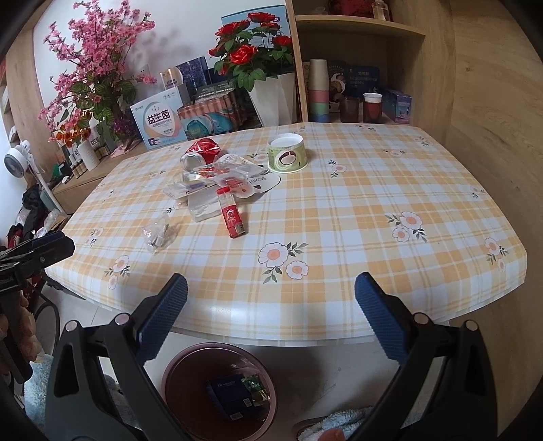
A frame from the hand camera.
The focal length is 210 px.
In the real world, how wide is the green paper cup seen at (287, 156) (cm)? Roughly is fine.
7 centimeters
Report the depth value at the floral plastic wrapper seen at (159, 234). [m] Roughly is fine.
0.31 meters
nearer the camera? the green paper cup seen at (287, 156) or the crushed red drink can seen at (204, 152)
the green paper cup
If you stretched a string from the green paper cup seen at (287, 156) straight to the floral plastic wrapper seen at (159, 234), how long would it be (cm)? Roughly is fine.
27 centimeters
